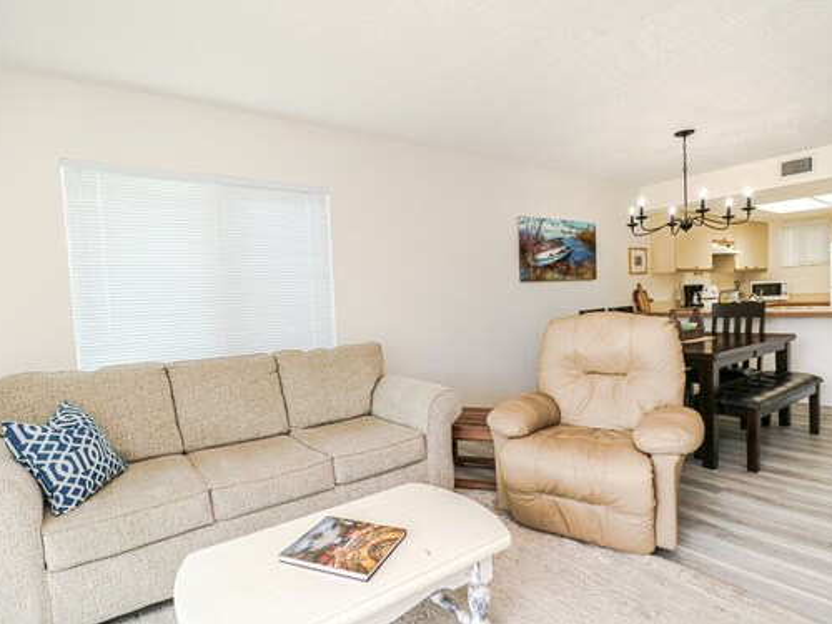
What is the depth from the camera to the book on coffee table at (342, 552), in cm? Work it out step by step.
Opposite edges: (278, 558), (407, 530)
Real size parallel to the image plane: about 40.0 cm
Apparent size = sqrt((407 - 278)^2 + (558 - 530)^2) = 132 px
Focal length: about 480 px
Distance from the camera = focal length * real size / apparent size = 480 * 40.0 / 132 = 145.5 cm
